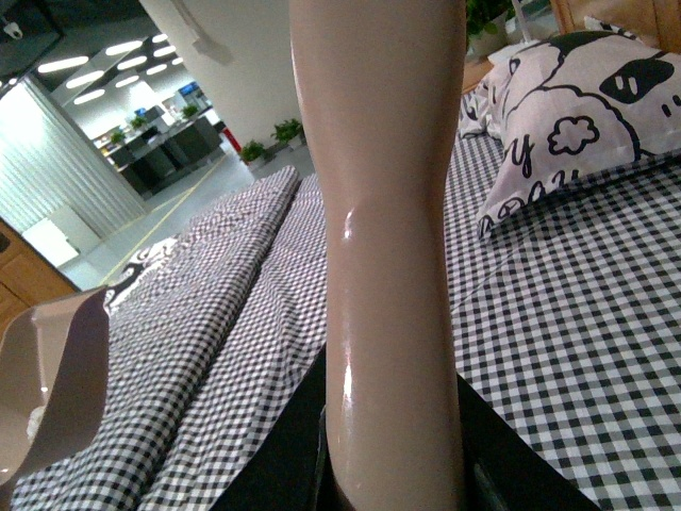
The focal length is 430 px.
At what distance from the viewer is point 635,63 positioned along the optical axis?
2.040 feet

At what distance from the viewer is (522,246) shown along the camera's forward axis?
26.88 inches

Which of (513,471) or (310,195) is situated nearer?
(513,471)

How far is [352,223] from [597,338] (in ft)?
1.718

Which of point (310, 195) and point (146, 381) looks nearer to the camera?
point (146, 381)

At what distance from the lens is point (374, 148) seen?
8.1cm

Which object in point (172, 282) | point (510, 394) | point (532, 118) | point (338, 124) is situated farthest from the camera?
point (172, 282)

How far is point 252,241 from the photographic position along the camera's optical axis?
1228 millimetres

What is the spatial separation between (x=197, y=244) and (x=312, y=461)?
4.577 ft

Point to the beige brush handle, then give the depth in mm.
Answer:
[388, 213], 76 mm

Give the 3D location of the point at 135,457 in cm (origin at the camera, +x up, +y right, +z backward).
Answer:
(-32.5, -33.7, -69.2)

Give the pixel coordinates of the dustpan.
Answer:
[48, 384]

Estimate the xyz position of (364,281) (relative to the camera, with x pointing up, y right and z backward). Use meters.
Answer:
(-0.004, 0.004, -0.073)

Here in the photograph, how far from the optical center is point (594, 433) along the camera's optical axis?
421 millimetres

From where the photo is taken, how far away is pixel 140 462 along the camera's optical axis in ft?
2.273

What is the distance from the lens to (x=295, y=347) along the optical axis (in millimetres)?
777

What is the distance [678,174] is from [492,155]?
37.8 centimetres

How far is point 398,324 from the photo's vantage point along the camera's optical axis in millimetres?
69
